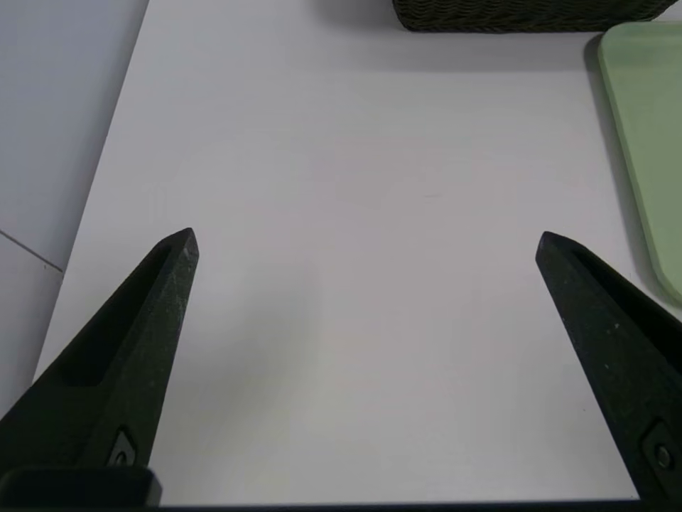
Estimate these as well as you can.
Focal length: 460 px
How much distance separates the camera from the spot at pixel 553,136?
Around 0.372m.
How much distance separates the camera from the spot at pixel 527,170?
Around 0.359m.
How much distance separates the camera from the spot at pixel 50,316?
Around 0.337m.
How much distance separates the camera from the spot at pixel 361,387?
Around 0.295m.
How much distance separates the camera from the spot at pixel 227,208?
Around 0.355m.
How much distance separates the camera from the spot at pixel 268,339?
Around 0.311m.
